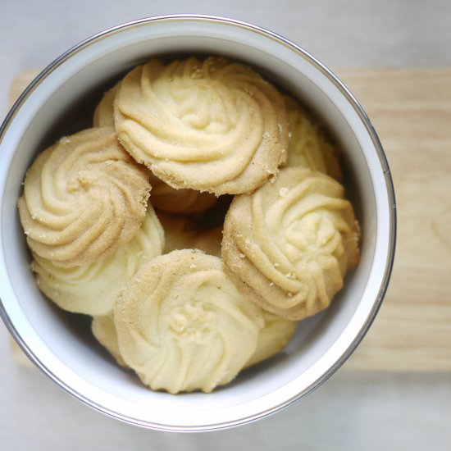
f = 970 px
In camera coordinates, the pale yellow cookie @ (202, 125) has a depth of 12 inches.
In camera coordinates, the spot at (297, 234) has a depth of 12 inches.
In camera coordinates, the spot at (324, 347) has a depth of 12 inches.
